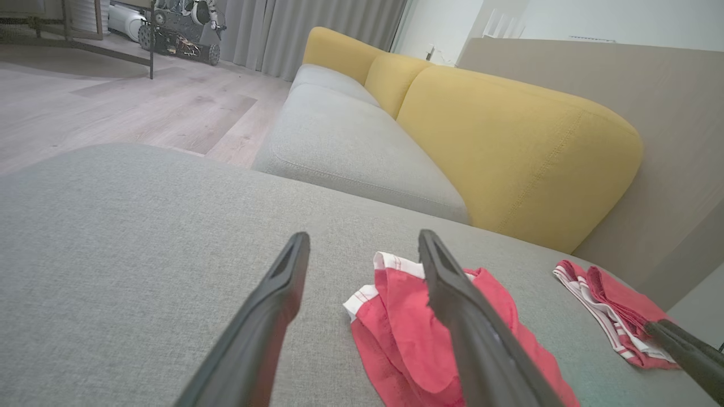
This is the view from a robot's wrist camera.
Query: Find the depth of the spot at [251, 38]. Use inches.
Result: Around 122.2 in.
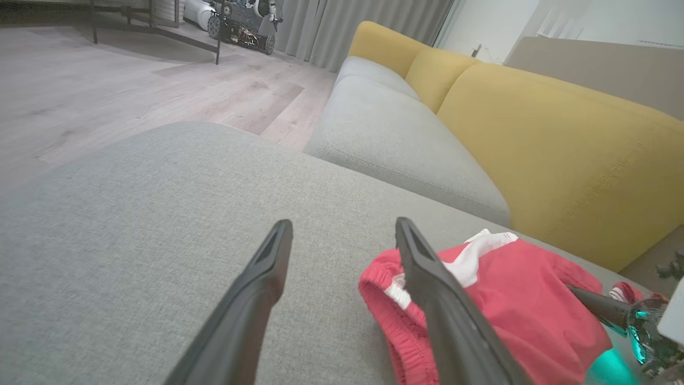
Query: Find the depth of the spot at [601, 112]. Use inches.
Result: Around 23.6 in.
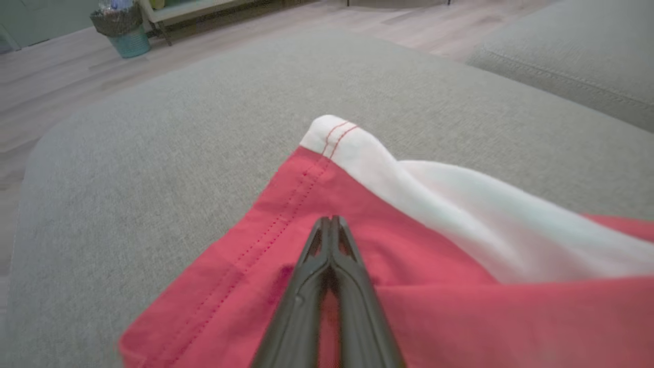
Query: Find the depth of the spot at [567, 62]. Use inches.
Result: Around 13.0 in.
